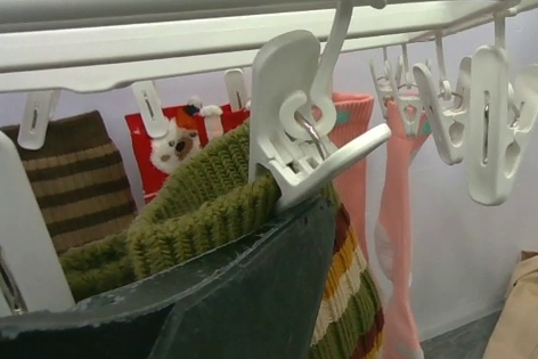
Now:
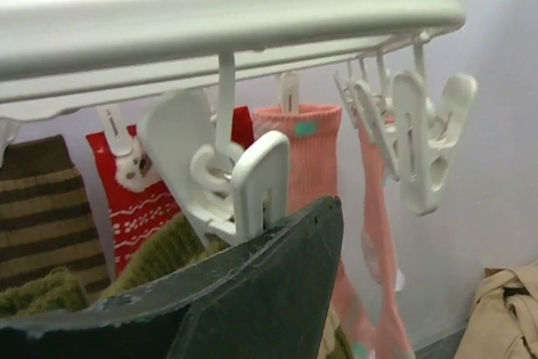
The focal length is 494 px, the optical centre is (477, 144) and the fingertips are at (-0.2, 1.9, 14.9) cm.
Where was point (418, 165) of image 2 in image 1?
[493, 150]
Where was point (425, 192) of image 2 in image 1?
[497, 179]
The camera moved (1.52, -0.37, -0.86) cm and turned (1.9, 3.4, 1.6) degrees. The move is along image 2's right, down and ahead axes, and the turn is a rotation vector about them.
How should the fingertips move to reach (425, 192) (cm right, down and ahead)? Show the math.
Match in image 1: (497, 179)
Lens distortion: small
With the camera's turn undone = (497, 179) rotated by (-1.9, -3.4, -1.6) degrees = (469, 195)
Parallax in x = 469 - 425 = 44 px
Pixels from centre = 469 - 477 = -8 px
Depth = (focal length * move right - pixels from centre * move ahead) / parallax = (494 * 1.52 - (-8) * (-0.86)) / 44 = (750.88 - 6.88) / 44 = 744 / 44 = 16.9 cm
Right of the camera = (x - centre x) * depth / focal length = (425 - 477) * 16.9 / 494 = -1.8 cm
Down from the camera = (y - centre y) * depth / focal length = (192 - 144) * 16.9 / 494 = 1.6 cm
From the fingertips = (right, down, depth) - fingertips = (-1.8, 1.6, 16.9) - (-0.2, 1.9, 14.9) = (-1.6, -0.3, 2.0) cm
Between the fingers? maybe
